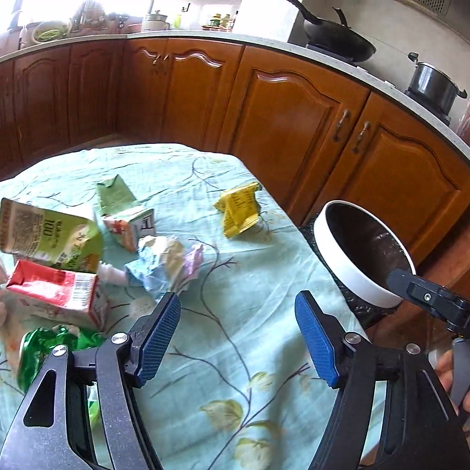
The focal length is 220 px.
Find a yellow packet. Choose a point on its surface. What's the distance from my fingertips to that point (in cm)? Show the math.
Where the fingertips would meet: pixel (234, 295), depth ≈ 13.1 cm
Yellow packet: pixel (241, 210), depth ≈ 25.8 cm
Forward = object depth - fingertip depth = 25.8 - 13.1 = 12.7 cm
Right of the fingertips ≈ 0.7 cm
Down from the fingertips ≈ -6.6 cm
Distance = sqrt(forward^2 + right^2 + down^2) = sqrt(12.7^2 + 0.7^2 + (-6.6)^2) = 14.3 cm
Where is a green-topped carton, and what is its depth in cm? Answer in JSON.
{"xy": [123, 213], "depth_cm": 20.3}
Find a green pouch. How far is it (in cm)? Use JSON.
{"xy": [51, 235], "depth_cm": 15.0}
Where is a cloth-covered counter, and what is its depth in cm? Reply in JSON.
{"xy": [246, 275], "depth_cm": 23.7}
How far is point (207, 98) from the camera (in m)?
0.783
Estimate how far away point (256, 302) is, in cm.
21.6
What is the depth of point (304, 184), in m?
0.739
